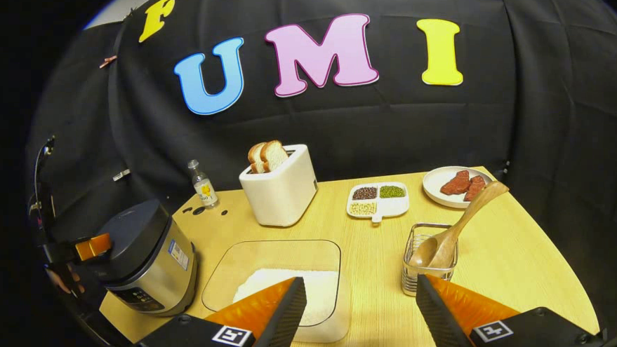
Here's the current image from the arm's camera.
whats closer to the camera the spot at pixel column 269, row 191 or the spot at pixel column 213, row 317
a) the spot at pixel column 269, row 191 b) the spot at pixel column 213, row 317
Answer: b)
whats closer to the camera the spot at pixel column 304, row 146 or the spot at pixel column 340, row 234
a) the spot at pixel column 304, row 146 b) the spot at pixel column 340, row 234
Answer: b)
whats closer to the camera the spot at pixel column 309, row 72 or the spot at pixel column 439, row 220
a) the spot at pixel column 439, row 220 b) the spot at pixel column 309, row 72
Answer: a)
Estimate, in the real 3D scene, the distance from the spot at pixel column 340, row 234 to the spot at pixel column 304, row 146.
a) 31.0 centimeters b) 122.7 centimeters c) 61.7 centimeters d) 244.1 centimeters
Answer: a)
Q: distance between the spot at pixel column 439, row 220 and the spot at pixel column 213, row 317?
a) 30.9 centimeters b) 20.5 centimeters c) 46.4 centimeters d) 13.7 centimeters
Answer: c)
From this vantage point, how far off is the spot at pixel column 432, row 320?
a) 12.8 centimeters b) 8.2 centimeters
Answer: b)
